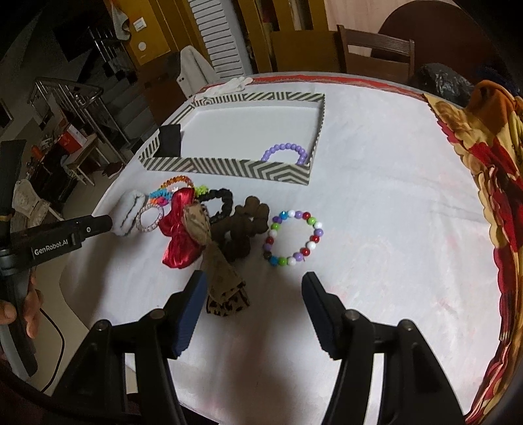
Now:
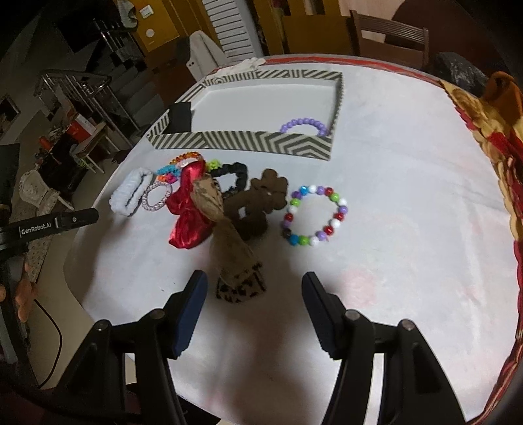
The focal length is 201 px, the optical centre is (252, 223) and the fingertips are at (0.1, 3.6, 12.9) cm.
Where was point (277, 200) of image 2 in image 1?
[259, 226]
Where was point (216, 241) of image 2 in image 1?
[205, 263]
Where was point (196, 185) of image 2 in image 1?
[186, 211]
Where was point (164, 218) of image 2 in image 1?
[157, 240]
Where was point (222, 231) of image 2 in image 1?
[210, 254]
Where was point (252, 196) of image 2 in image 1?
[236, 222]
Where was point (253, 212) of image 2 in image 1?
[238, 236]
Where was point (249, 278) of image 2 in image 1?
[234, 294]
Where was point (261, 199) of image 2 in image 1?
[245, 225]
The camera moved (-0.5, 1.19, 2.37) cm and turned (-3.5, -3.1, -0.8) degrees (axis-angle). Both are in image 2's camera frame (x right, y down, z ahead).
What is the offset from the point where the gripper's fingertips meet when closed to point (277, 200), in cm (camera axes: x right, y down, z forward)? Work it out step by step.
Same point in image 1: (259, 226)
Lens distortion: small
Corrected for the turn = (259, 226) rotated by (3.5, 3.1, 0.8) degrees = (270, 214)
Parallax in y = 214 - 200 = 14 px
Pixels from centre = 214 - 223 = -9 px
Depth = (focal length * move down - pixels from centre * move ahead) / parallax = (201 * 1.19 - (-9) * 2.37) / 14 = (239.19 - (-21.33)) / 14 = 260.52 / 14 = 18.6 cm
Right of the camera = (x - centre x) * depth / focal length = (277 - 252) * 18.6 / 201 = 2.3 cm
Down from the camera = (y - centre y) * depth / focal length = (200 - 223) * 18.6 / 201 = -2.1 cm
From the fingertips = (right, down, depth) - fingertips = (2.3, -2.1, 18.6) - (0.1, 3.6, 12.9) = (2.2, -5.7, 5.7) cm
Between the fingers? no
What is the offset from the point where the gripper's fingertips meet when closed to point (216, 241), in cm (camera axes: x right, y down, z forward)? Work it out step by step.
Same point in image 1: (205, 263)
Lens distortion: small
Corrected for the turn = (205, 263) rotated by (3.5, 3.1, 0.8) degrees = (216, 249)
Parallax in y = 249 - 241 = 8 px, too small to triangulate
Depth by eye ~ 17.9 cm
Right of the camera = (x - centre x) * depth / focal length = (216 - 252) * 17.9 / 201 = -3.2 cm
Down from the camera = (y - centre y) * depth / focal length = (241 - 223) * 17.9 / 201 = 1.6 cm
From the fingertips = (right, down, depth) - fingertips = (-3.2, 1.6, 17.9) - (0.1, 3.6, 12.9) = (-3.3, -2.0, 5.0) cm
Between the fingers? no
